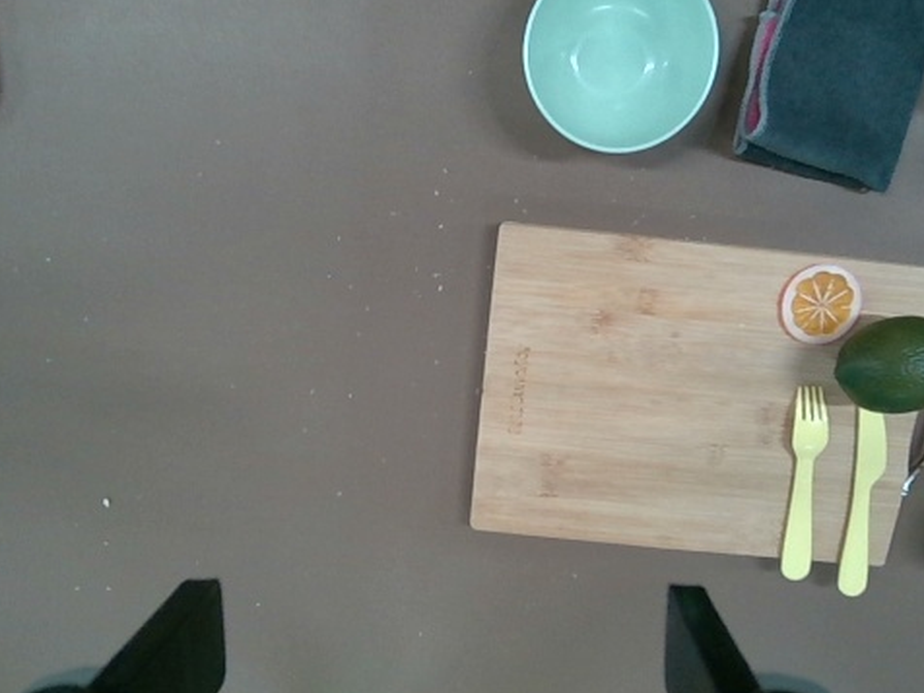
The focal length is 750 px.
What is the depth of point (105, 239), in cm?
54.7
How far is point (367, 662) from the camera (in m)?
0.632
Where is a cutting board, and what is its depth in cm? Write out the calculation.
Position in the image: (645, 369)
Endpoints: (697, 550), (728, 247)
Size in the image = √((728 − 697)² + (550 − 247)²) = 305 px
Actual size ≈ 23.7 cm
Distance from the camera = focal length × actual size ÷ size in the image = 750 × 23.7 ÷ 305 = 58.3 cm
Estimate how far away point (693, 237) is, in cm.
53.9
